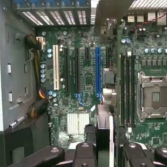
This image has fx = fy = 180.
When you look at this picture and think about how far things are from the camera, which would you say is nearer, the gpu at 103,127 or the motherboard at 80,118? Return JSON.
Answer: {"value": "gpu"}
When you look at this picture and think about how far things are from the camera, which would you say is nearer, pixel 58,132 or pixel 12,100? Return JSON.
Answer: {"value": "pixel 12,100"}
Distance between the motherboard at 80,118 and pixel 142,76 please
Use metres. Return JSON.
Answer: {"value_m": 0.147}
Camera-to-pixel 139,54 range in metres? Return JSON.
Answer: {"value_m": 0.354}
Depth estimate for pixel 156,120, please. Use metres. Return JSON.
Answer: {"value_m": 0.363}
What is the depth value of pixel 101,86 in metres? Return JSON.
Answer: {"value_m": 0.358}
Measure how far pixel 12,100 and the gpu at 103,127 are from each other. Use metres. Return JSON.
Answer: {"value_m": 0.175}
